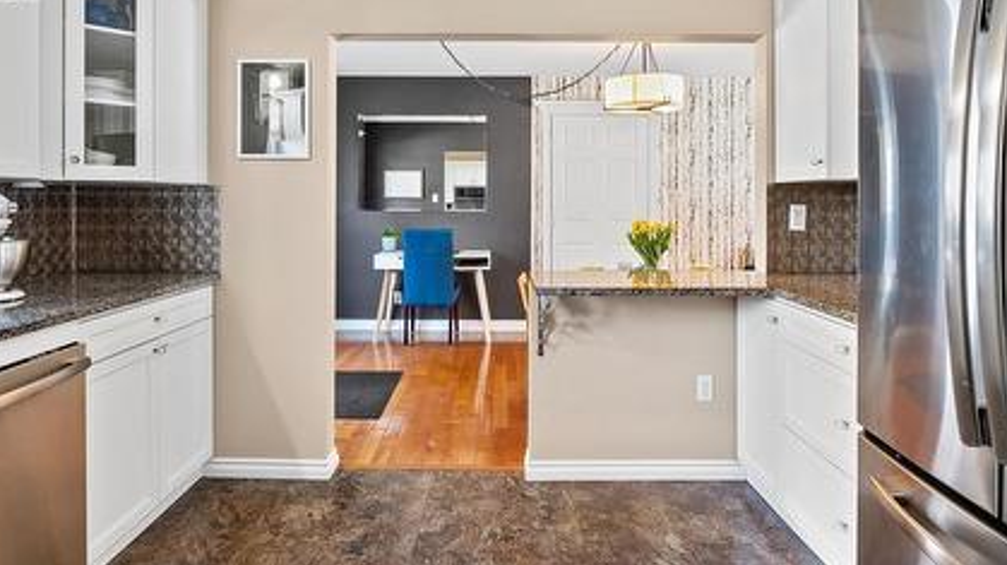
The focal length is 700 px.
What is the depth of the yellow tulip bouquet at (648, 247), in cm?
346.5
